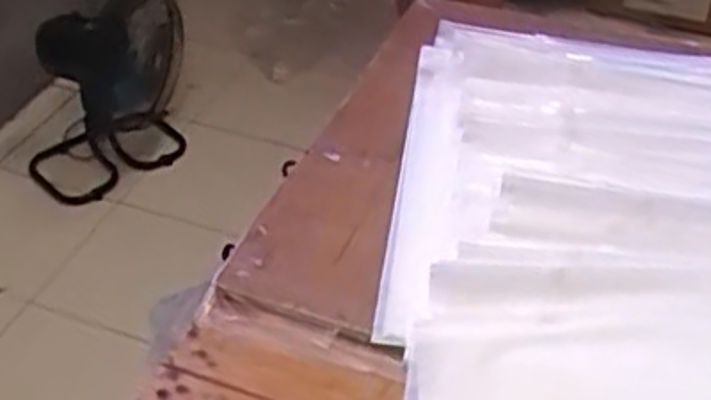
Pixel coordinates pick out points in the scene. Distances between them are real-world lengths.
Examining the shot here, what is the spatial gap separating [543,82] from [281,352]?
34.1 centimetres

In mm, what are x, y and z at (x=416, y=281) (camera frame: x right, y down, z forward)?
(43, 57, 692)

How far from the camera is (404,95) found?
914mm

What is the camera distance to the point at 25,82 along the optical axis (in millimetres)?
1836

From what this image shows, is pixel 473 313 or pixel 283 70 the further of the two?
pixel 283 70

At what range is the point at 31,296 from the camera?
173.5cm

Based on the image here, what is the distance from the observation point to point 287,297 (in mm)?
706

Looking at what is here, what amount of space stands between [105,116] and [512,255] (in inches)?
51.15

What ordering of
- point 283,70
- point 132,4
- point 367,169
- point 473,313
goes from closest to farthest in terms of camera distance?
point 473,313 → point 367,169 → point 132,4 → point 283,70

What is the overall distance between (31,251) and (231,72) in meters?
0.56

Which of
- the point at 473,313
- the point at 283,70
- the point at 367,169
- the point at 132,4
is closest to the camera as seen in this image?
the point at 473,313

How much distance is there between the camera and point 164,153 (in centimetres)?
192.7

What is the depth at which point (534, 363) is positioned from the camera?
0.66 m

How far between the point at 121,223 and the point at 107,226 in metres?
0.03

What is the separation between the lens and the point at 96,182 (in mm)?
1853

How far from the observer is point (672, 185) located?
0.77 meters

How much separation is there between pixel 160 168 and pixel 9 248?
0.988ft

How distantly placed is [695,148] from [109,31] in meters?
1.29

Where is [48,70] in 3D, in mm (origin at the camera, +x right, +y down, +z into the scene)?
(-563, -239, 1834)

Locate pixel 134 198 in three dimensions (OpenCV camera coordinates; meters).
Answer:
(-0.407, -0.004, 1.839)

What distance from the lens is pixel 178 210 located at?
183.6 cm

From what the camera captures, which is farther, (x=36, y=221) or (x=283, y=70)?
(x=283, y=70)

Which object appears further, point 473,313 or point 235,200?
point 235,200
